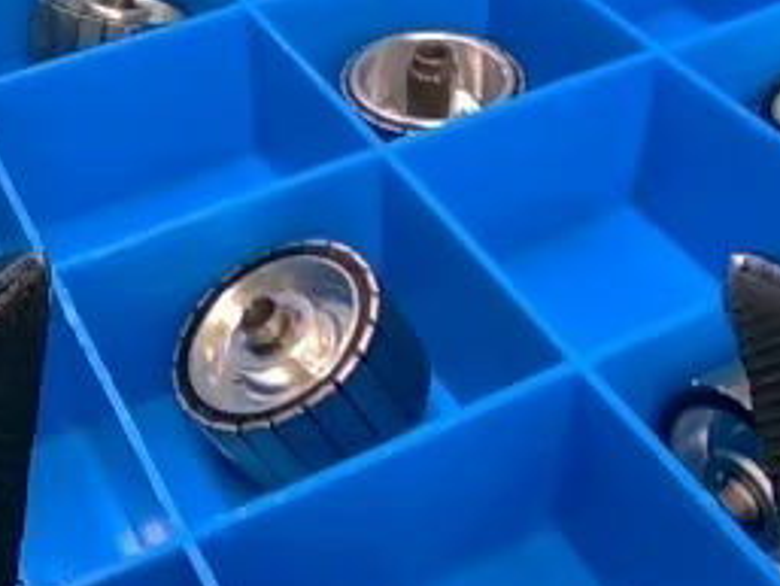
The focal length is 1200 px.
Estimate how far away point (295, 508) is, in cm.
14.4
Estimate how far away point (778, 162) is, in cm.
18.8
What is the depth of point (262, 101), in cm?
22.4
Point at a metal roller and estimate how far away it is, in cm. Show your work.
Location: (301, 365)
Opposite edges: (198, 422), (394, 305)
Apparent span = sqrt((394 - 198)**2 + (422 - 305)**2) = 228 px
True span ~ 3.2 cm
Depth = focal length * true span / apparent span = 1200 * 3.2 / 228 = 16.8 cm
